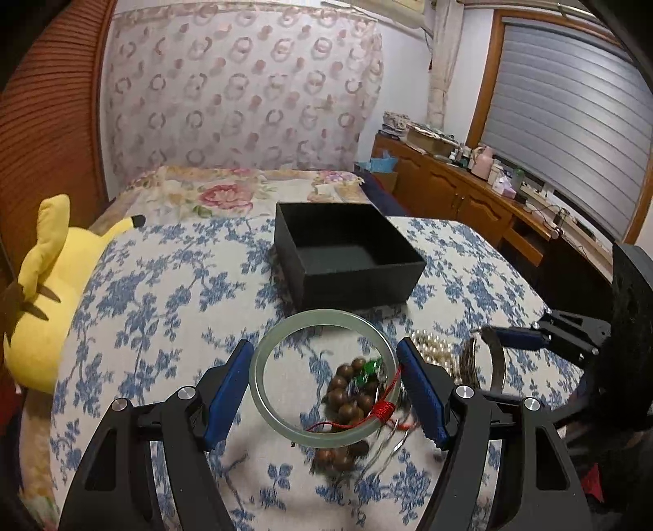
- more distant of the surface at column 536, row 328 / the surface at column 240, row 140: the surface at column 240, row 140
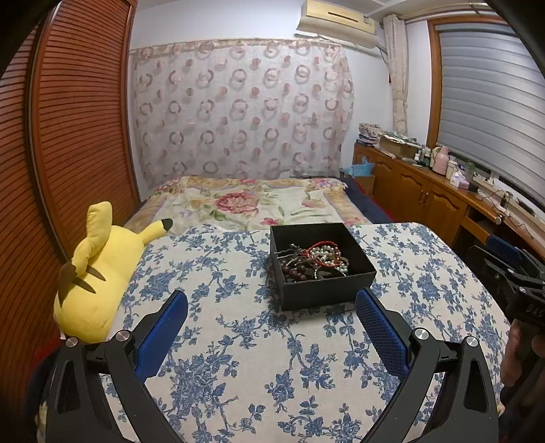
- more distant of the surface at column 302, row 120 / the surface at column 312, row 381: the surface at column 302, row 120
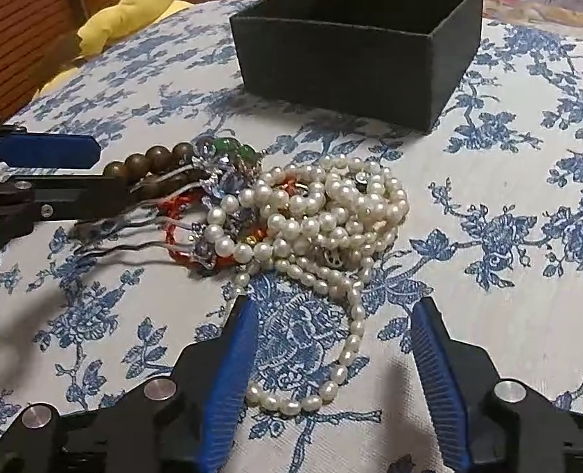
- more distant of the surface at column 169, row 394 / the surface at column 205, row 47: the surface at column 205, row 47
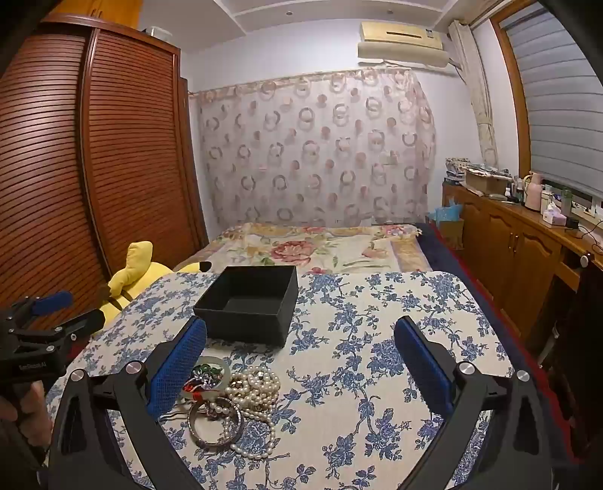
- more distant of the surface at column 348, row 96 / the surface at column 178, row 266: the surface at column 348, row 96
